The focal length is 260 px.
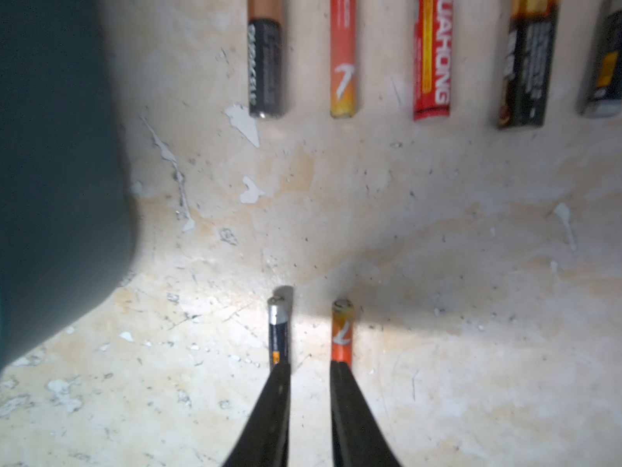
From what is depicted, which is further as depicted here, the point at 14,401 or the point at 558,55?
the point at 14,401

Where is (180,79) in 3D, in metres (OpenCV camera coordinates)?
(-0.058, -0.064, 0.113)

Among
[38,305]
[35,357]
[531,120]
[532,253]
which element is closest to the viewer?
[38,305]

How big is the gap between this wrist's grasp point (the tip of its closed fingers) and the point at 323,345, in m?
0.037

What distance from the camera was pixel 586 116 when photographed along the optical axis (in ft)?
0.349

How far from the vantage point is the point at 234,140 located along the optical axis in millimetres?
116

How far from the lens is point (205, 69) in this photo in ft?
0.365

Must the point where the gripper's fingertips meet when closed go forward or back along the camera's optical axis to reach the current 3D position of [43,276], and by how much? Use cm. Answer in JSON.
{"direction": "back", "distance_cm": 1.8}

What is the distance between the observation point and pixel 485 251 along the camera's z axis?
0.119m

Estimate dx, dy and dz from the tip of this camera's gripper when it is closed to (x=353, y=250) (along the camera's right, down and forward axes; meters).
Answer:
(0.020, -0.043, 0.027)

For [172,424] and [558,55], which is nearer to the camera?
[558,55]

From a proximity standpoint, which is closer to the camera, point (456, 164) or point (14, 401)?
point (456, 164)

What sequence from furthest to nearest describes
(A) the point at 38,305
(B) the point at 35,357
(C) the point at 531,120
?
1. (B) the point at 35,357
2. (C) the point at 531,120
3. (A) the point at 38,305

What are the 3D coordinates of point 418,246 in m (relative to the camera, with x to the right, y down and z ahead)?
(0.048, 0.005, 0.120)

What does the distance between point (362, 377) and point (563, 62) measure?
0.150 meters

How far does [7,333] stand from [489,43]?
183 mm

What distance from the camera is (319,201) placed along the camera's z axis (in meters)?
0.119

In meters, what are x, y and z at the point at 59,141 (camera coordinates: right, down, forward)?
(-0.089, -0.031, 0.087)

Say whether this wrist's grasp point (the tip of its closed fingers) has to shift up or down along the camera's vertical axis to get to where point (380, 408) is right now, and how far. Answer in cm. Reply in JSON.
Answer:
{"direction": "down", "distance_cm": 3.3}

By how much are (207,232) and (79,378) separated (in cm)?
11.6

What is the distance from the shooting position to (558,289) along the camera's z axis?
120mm

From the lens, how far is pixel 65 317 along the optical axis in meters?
0.093

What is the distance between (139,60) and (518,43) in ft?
0.499

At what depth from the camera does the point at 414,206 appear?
0.385 feet

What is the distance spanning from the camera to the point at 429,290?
0.405 ft
